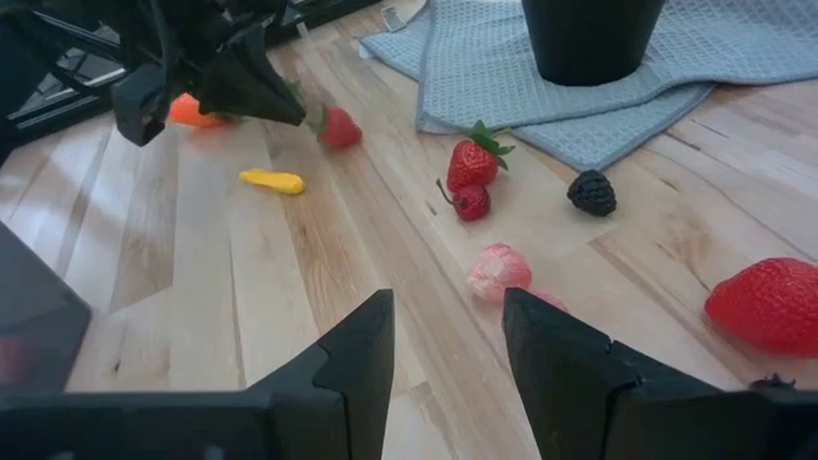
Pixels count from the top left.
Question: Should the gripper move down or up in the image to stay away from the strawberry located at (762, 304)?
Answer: up

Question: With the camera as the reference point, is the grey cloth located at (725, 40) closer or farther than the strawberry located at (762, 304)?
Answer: farther

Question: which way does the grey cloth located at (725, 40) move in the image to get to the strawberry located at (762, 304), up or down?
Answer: down

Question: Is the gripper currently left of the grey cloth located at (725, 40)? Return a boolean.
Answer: True

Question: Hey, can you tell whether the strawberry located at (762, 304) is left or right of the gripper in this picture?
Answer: right

